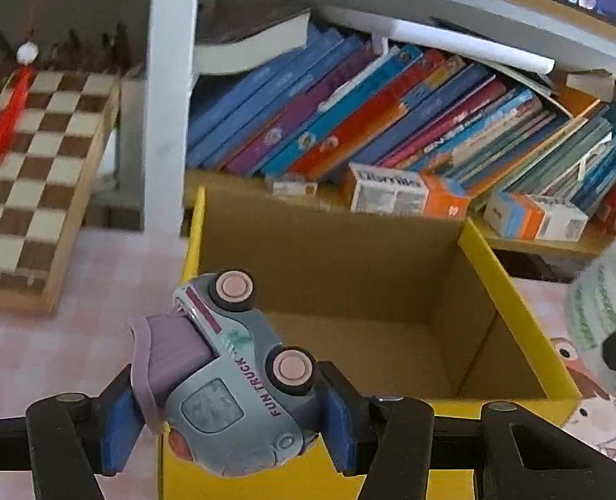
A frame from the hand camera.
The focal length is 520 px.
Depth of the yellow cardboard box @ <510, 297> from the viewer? 35.8 centimeters.
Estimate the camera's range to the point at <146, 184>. Depth: 51.0 centimeters.
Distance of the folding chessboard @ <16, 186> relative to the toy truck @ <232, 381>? They're about 38.2 centimeters apart.
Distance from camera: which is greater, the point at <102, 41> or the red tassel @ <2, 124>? The point at <102, 41> is farther.
